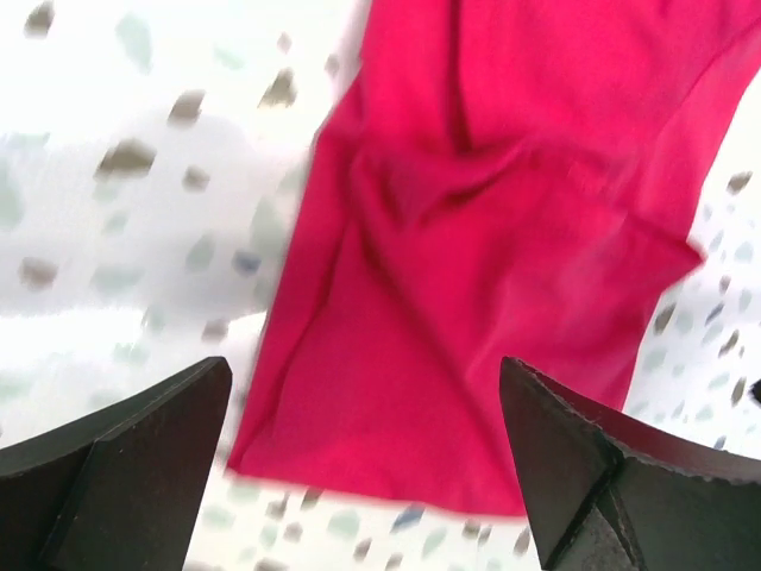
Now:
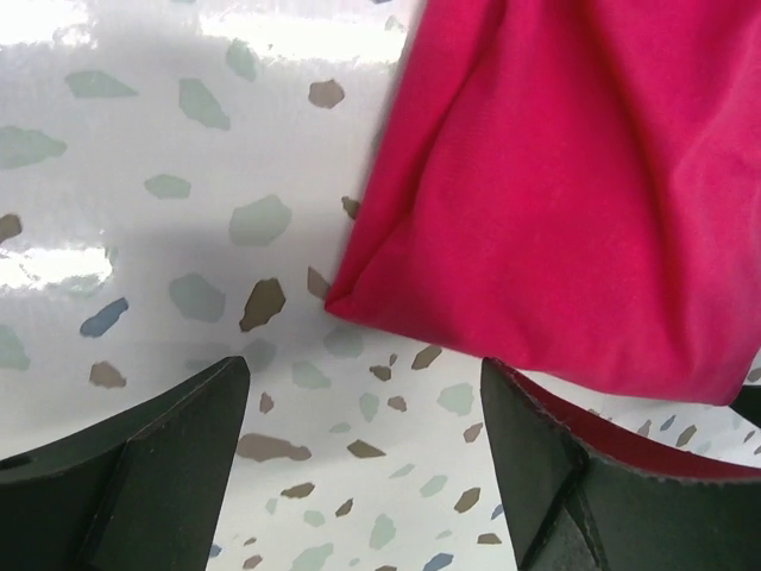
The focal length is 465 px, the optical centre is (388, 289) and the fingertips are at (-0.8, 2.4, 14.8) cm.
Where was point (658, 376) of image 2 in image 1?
[499, 500]
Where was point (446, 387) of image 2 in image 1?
[334, 514]
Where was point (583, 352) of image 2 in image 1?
[434, 487]
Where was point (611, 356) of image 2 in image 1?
[457, 488]
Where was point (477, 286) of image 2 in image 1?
[341, 447]
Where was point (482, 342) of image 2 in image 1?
[350, 485]
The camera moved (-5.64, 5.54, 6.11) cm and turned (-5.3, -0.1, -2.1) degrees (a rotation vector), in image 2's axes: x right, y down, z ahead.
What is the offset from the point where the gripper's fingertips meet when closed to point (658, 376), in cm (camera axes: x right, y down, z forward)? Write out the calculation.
Same point in image 1: (499, 500)
Lens distortion: small
With the camera's turn undone = (499, 500) rotated by (5.3, 0.1, 2.1) degrees = (489, 454)
Shift in x = 489 - 658 = -169 px
Pixels from centre = 489 - 388 = 101 px
Depth = (focal length * move right - pixels from centre * move ahead) / shift = (465 * (-5.64) - 101 * 6.11) / (-169) = (-2622.6 - 617.11) / (-169) = -3239.71 / (-169) = 19.2 cm
Right of the camera ~ 11.3 cm
Down from the camera ~ 3.6 cm
Offset = (right, down, depth) - fingertips = (11.3, 3.6, 19.2) - (-0.8, 2.4, 14.8) = (12.1, 1.2, 4.4) cm
Would closing now pinch that exact spot? no
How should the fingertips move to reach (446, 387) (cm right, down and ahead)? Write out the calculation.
Same point in image 1: (334, 514)
Lens distortion: small
With the camera's turn undone = (334, 514) rotated by (5.3, 0.1, 2.1) degrees = (330, 461)
Shift in x = 330 - 446 = -116 px
Pixels from centre = 330 - 388 = -58 px
Depth = (focal length * move right - pixels from centre * move ahead) / shift = (465 * (-5.64) - (-58) * 6.11) / (-116) = (-2622.6 - (-354.38)) / (-116) = -2268.22 / (-116) = 19.6 cm
Right of the camera = (x - centre x) * depth / focal length = (446 - 388) * 19.6 / 465 = 2.4 cm
Down from the camera = (y - centre y) * depth / focal length = (387 - 289) * 19.6 / 465 = 4.1 cm
Offset = (right, down, depth) - fingertips = (2.4, 4.1, 19.6) - (-0.8, 2.4, 14.8) = (3.2, 1.7, 4.8) cm
Would closing now pinch that exact spot? no
